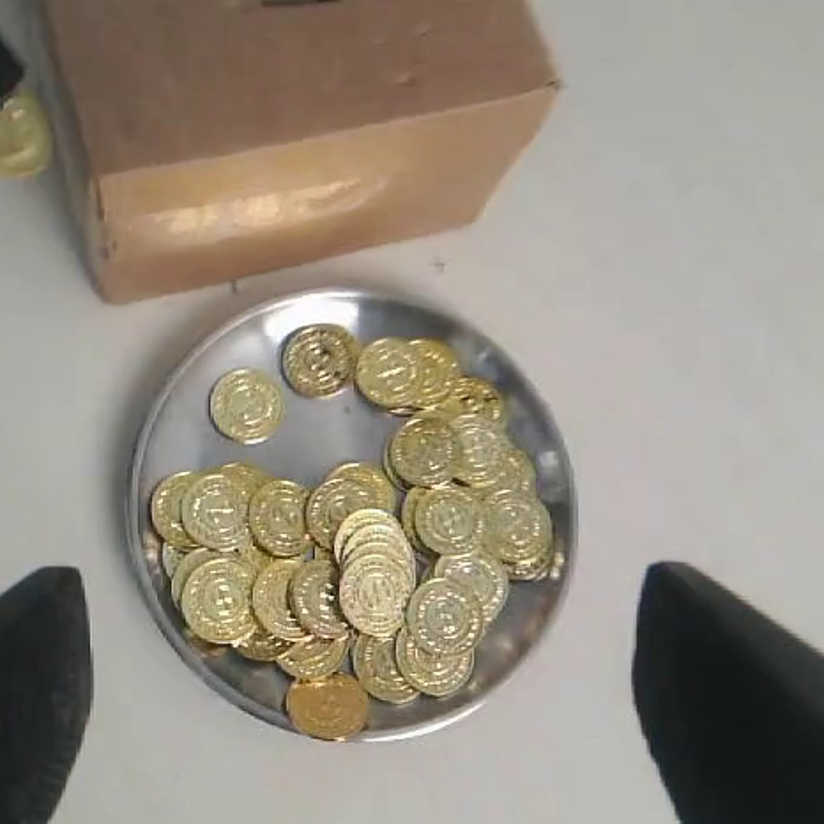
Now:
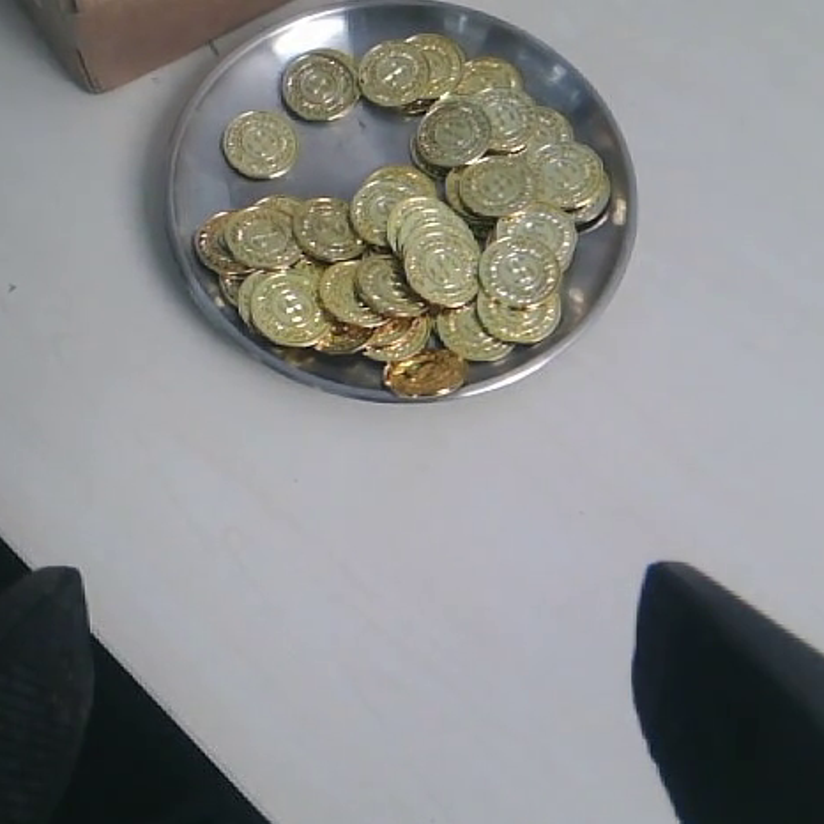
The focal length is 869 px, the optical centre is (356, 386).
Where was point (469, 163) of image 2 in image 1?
[432, 486]
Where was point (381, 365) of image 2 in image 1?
[289, 679]
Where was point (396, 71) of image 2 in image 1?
[394, 371]
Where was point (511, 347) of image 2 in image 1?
[417, 694]
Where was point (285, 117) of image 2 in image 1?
[278, 384]
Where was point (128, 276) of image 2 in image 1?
[79, 509]
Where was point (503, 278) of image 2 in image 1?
[428, 620]
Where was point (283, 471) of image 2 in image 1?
[164, 762]
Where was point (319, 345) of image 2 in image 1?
[237, 645]
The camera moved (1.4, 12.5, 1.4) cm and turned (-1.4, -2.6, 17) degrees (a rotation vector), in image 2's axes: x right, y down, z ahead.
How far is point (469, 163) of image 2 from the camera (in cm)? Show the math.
Same point in image 1: (432, 486)
Lens distortion: small
Corrected for the turn = (432, 486) rotated by (1.4, 2.6, -17) degrees = (494, 433)
Shift in y = 433 - 163 = 270 px
Pixels from centre = 433 - 386 = 47 px
Depth = (focal length * move down - pixels from centre * move ahead) / shift = (869 * 12.5 - 47 * 1.4) / 270 = (10862.5 - 65.8) / 270 = 10796.7 / 270 = 40.0 cm
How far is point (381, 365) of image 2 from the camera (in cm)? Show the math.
Same point in image 1: (289, 679)
Lens distortion: small
Corrected for the turn = (289, 679) rotated by (1.4, 2.6, -17) degrees = (413, 657)
Shift in y = 657 - 365 = 292 px
Pixels from centre = 657 - 386 = 271 px
Depth = (focal length * move down - pixels from centre * move ahead) / shift = (869 * 12.5 - 271 * 1.4) / 292 = (10862.5 - 379.4) / 292 = 10483.1 / 292 = 35.9 cm
